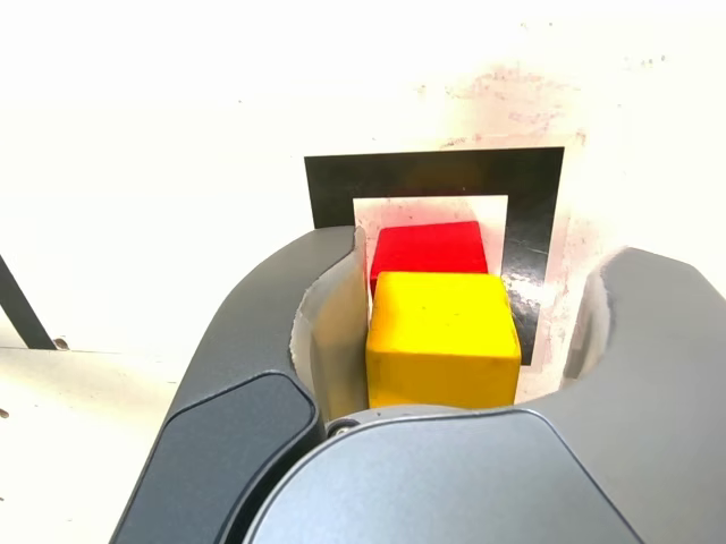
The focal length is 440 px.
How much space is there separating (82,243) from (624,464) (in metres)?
0.237

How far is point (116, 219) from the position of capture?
0.673ft

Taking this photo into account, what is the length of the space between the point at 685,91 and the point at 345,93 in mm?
114

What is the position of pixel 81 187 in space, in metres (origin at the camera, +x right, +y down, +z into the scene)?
(-0.126, -0.038, 0.199)

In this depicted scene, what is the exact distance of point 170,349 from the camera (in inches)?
9.68

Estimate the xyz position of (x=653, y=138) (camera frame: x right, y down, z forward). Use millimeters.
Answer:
(103, -47, 154)

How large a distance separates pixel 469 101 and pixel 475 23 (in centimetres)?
2.4

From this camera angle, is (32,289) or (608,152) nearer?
(608,152)

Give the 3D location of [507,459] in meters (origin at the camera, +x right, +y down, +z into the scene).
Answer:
(0.018, 0.023, 0.055)

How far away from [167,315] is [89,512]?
0.255 meters

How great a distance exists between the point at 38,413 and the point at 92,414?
0.043m

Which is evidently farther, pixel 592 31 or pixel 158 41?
pixel 158 41

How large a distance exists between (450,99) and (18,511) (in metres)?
0.481

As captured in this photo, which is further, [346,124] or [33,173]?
[33,173]

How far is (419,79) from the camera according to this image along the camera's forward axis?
6.11 inches

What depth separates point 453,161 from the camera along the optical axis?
0.168 meters

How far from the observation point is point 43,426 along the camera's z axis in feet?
1.007

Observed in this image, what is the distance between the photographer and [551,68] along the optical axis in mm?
147

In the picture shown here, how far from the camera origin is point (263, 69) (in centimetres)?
16.1

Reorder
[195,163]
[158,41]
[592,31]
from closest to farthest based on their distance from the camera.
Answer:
[592,31] < [158,41] < [195,163]

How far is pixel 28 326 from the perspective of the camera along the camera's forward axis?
9.99 inches

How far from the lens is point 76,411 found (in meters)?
0.291

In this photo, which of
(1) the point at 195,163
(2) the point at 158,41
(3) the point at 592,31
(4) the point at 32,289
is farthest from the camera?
(4) the point at 32,289
